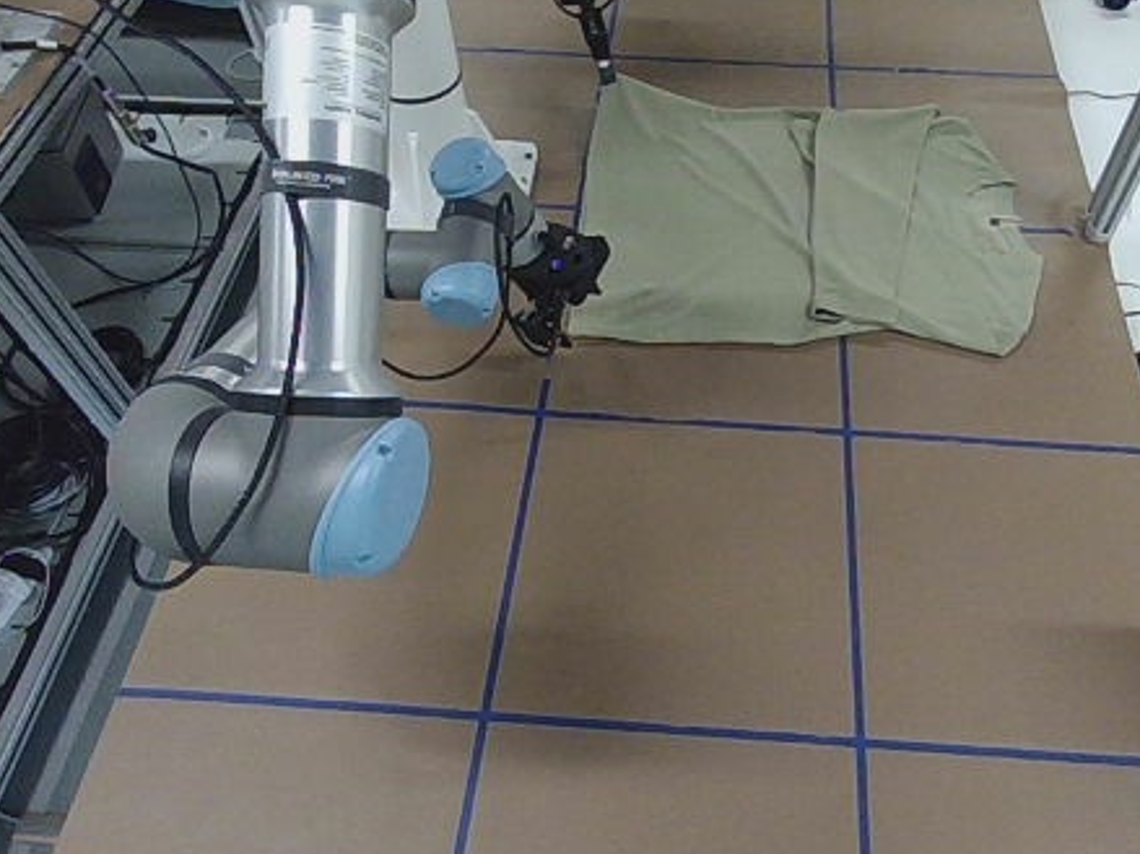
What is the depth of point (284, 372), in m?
0.65
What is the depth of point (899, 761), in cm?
99.3
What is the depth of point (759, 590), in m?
1.10
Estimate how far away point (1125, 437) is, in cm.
122.8
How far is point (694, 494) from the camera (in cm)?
118.1
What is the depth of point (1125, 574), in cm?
111.8
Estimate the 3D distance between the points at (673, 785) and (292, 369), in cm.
57.8
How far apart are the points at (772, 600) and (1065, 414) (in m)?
0.48
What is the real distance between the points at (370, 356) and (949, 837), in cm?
71.9
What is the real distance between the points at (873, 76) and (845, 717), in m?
1.16
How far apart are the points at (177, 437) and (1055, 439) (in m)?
1.01
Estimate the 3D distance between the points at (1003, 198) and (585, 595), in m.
0.92
